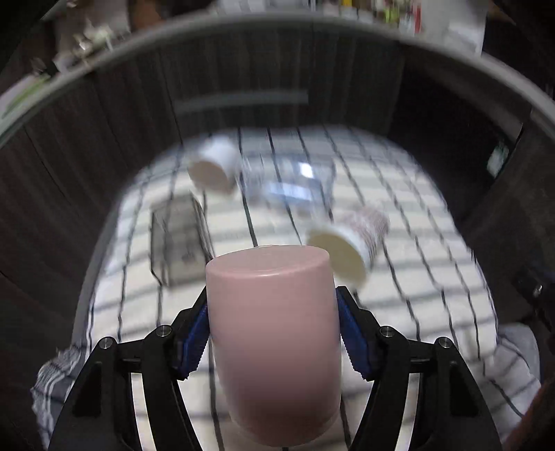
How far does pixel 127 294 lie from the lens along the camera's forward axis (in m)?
0.21

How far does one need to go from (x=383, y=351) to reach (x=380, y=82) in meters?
1.02

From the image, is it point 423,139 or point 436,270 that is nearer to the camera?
point 436,270

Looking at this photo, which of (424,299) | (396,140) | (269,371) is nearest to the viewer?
(269,371)

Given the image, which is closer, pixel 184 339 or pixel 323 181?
pixel 184 339

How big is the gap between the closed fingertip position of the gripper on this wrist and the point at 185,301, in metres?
0.14

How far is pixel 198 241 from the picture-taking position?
25.6 centimetres

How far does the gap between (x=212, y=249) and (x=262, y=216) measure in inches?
3.18

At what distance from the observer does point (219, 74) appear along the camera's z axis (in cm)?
65.7

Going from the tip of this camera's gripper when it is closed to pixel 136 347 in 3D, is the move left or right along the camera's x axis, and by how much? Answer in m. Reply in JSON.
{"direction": "left", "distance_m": 0.054}

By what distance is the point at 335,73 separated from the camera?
665 mm

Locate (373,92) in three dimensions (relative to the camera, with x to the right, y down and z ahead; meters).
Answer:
(0.437, -0.630, 0.714)

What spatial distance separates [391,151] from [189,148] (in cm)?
44.3

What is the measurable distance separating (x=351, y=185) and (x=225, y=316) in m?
0.31

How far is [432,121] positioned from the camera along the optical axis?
1.713ft

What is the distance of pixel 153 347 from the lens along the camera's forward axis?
0.06m

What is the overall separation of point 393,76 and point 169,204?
3.264ft

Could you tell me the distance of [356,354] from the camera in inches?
2.73

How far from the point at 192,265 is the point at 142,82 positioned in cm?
91.5

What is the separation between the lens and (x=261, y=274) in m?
0.07

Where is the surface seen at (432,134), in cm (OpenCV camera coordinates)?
(56.1, -35.9, 54.4)

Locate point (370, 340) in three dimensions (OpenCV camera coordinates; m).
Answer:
(0.036, 0.039, 0.067)

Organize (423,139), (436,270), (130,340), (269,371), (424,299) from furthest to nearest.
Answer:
(423,139), (436,270), (424,299), (130,340), (269,371)

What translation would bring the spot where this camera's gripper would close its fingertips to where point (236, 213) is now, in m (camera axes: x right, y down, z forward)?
(-0.053, -0.064, 0.162)

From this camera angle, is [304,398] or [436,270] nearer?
[304,398]

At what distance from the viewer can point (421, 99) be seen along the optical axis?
1.758 feet

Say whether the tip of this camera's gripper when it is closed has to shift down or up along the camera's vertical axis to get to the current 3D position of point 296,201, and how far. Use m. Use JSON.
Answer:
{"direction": "up", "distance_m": 0.082}
